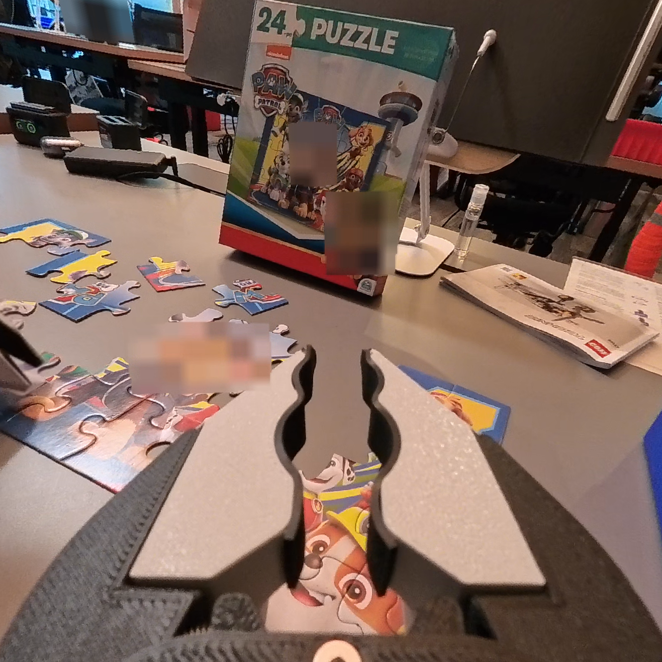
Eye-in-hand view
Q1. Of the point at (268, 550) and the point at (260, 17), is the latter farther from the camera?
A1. yes

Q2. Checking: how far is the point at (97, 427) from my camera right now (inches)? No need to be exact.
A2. 9 inches

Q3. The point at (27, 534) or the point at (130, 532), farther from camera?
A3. the point at (27, 534)

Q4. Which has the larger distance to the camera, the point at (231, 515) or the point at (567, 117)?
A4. the point at (567, 117)

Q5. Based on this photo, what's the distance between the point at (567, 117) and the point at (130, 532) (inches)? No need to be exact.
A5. 17 inches

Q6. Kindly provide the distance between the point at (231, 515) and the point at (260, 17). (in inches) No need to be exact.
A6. 18 inches

